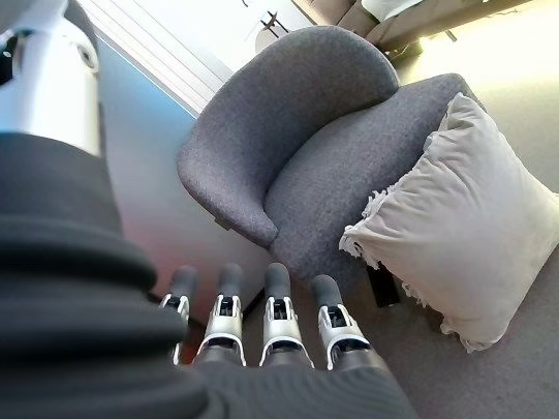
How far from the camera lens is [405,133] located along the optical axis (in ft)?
2.727

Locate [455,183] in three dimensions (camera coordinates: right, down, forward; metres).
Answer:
(0.337, -0.052, 0.694)

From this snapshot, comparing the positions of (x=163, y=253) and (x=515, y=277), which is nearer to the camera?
(x=515, y=277)

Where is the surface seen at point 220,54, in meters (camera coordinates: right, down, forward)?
(-0.382, -0.979, 2.015)

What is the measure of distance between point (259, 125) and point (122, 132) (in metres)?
0.552

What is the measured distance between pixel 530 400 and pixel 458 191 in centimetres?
40.3

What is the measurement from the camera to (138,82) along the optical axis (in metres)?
1.221

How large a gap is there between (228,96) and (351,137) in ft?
1.893

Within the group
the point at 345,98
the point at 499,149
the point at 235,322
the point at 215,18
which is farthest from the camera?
the point at 215,18

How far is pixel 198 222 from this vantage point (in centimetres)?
144.3

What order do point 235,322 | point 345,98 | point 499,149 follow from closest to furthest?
point 235,322 < point 499,149 < point 345,98

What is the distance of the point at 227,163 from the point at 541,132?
96.4cm

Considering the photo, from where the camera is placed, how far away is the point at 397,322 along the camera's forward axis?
0.965 m

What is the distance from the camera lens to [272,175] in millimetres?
1314

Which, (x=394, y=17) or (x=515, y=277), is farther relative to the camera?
(x=394, y=17)

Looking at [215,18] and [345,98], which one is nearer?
[345,98]

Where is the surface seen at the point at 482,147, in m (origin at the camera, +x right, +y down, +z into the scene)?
(0.392, -0.124, 0.707)

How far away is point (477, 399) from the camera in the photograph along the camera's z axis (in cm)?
73.5

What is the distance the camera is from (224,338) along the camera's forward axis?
0.121 m

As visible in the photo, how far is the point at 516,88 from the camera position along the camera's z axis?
1.249 m

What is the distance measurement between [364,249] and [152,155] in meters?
0.962

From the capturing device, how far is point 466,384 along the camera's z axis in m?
0.766

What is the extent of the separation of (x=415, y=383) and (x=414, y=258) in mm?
343
